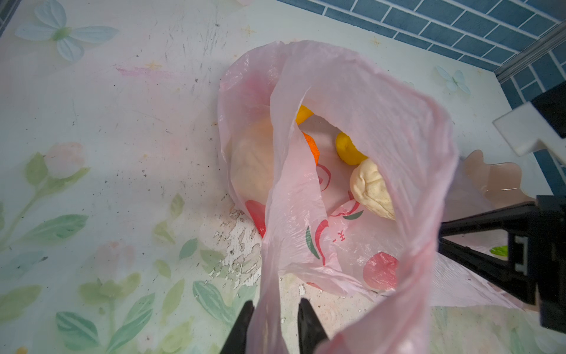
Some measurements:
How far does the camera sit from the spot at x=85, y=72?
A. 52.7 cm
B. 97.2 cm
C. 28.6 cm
C.
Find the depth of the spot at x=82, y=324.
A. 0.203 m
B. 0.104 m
A.
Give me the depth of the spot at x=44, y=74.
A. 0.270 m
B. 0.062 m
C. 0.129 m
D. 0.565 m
A.
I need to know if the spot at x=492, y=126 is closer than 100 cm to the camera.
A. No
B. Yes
B.
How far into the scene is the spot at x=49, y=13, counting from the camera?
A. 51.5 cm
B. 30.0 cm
B.
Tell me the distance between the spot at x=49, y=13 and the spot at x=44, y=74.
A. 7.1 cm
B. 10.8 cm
B.
